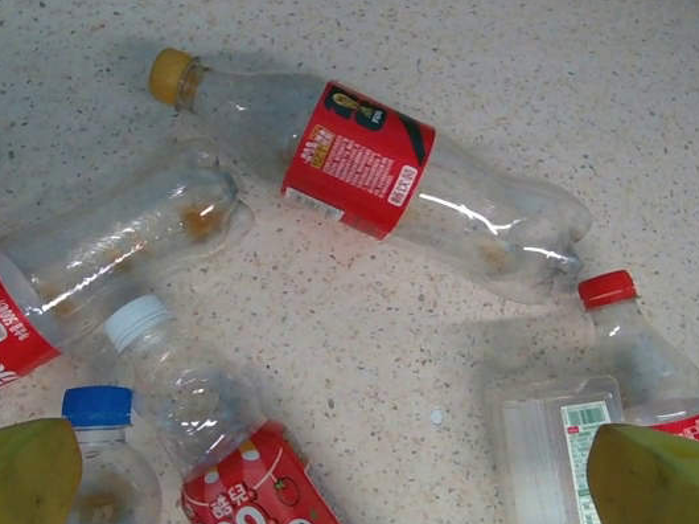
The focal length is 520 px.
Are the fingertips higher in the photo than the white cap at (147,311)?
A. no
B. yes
A
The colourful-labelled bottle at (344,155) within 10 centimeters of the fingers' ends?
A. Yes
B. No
B
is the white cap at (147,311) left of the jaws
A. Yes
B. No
A
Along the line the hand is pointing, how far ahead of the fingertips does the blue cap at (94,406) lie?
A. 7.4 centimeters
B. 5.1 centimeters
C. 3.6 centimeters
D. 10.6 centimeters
D
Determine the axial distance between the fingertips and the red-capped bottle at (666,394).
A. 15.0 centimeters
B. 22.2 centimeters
A
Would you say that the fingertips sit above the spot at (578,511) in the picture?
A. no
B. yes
B
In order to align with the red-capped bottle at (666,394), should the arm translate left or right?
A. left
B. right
B
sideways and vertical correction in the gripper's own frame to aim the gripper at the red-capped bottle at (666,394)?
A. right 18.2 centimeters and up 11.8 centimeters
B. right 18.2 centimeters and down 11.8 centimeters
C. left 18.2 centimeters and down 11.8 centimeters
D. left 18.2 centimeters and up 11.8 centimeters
B
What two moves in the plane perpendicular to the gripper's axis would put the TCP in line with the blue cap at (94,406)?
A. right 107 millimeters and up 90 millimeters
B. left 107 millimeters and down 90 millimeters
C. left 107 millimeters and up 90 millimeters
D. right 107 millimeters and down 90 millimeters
B
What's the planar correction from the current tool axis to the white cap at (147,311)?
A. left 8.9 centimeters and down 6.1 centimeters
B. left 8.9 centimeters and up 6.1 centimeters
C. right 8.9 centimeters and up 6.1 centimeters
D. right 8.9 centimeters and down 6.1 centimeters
A
